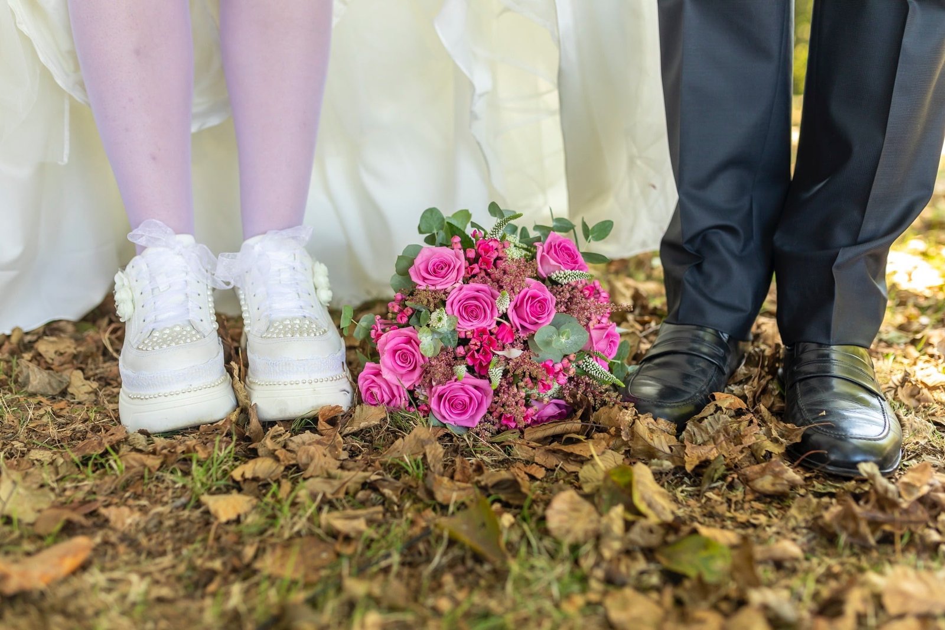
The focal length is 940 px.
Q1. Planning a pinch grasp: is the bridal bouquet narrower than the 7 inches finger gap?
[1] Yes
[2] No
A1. 2

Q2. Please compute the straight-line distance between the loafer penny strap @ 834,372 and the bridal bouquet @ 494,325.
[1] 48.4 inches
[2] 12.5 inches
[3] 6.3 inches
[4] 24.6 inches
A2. 2

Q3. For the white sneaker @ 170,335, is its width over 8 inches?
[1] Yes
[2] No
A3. 2

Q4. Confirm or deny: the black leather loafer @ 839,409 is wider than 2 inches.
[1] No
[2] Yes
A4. 2

